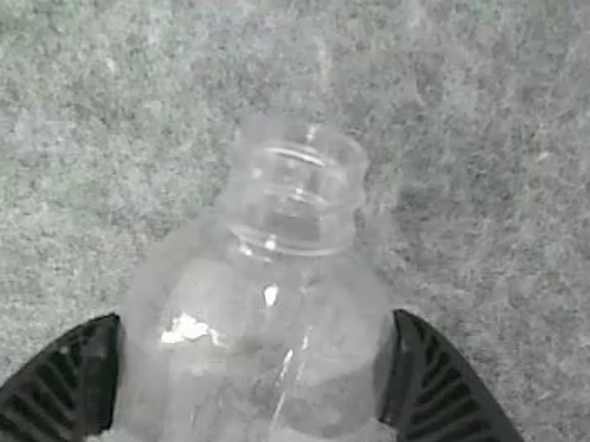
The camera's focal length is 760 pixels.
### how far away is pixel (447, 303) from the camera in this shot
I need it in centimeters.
I'd say 16.6 centimeters.

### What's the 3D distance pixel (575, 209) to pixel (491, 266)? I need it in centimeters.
2.2 centimeters

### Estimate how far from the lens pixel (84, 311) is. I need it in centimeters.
15.9 centimeters or so.

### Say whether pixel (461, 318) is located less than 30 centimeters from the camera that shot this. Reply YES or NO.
YES

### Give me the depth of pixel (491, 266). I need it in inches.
Approximately 6.6 inches.

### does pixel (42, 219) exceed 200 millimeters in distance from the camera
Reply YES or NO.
NO

